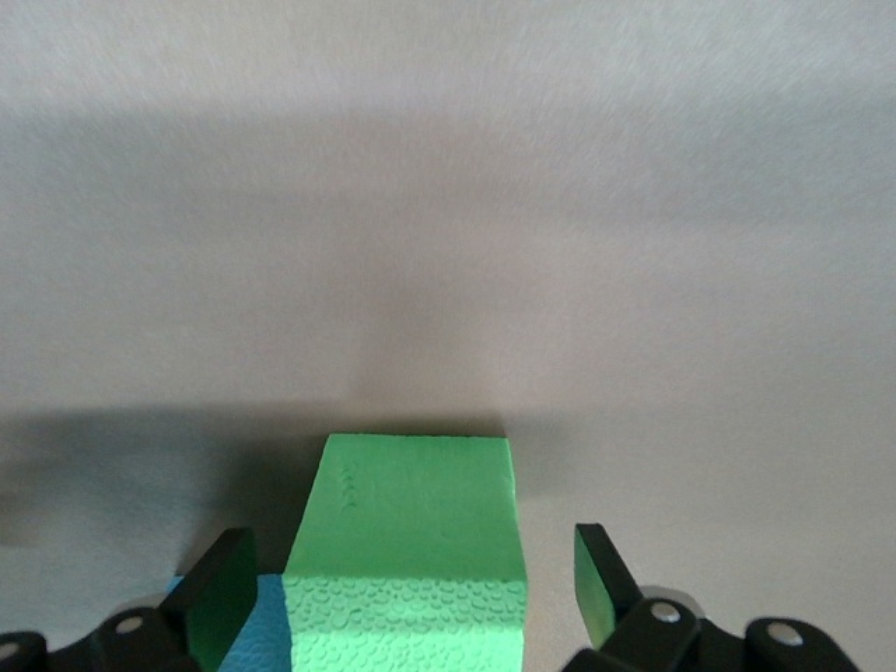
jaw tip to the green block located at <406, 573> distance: 4.1 centimetres
